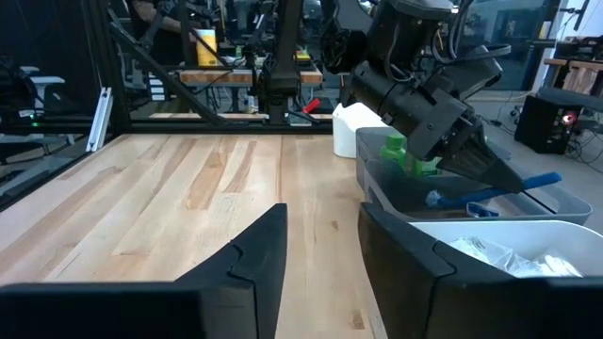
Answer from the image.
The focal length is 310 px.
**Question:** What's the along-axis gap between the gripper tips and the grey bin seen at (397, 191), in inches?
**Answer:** About 10.8 inches, forward only.

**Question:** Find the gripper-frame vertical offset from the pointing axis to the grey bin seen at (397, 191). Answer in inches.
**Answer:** It's 4.6 inches down in the gripper's frame.

